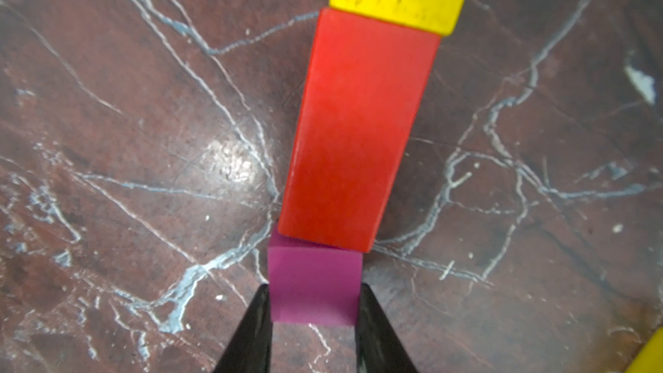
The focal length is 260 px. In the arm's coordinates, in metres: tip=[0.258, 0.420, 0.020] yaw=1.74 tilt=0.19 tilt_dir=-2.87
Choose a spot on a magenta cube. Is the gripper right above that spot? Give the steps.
Magenta cube: pixel (314, 273)
Spot straight below the gripper: (313, 296)
Error right in the picture ≈ 0.001 m
Error up in the picture ≈ 0.017 m
Picture right, in the arm's axes = (cos(yaw), sin(yaw)) = (cos(1.74), sin(1.74)) = (-0.168, 0.986)
Picture up, in the arm's axes = (-sin(yaw), cos(yaw)) = (-0.986, -0.168)
Move = error right · picture right + error up · picture up = 0.001 · (-0.168, 0.986) + 0.017 · (-0.986, -0.168) = (-0.017, -0.002) m
New position = tip + move = (0.258, 0.420) + (-0.017, -0.002) = (0.241, 0.418) m
Length of the move = √((-0.017)² + (-0.002)²) = 0.017 m
Lined up (within 0.02 m)? 0.017 < 0.02, so yes
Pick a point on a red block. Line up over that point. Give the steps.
Red block: pixel (370, 66)
Spot straight below the gripper: (313, 296)
Error right in the picture ≈ 0.014 m
Error up in the picture ≈ 0.076 m
Picture right, in the arm's axes = (cos(yaw), sin(yaw)) = (cos(1.74), sin(1.74)) = (-0.168, 0.986)
Picture up, in the arm's axes = (-sin(yaw), cos(yaw)) = (-0.986, -0.168)
Move = error right · picture right + error up · picture up = 0.014 · (-0.168, 0.986) + 0.076 · (-0.986, -0.168) = (-0.077, 0.001) m
New position = tip + move = (0.258, 0.420) + (-0.077, 0.001) = (0.181, 0.421) m
Length of the move = √((-0.077)² + 0.001²) = 0.077 m
Lined up to begin with (within 0.02 m)? 0.077 ≥ 0.02, so no
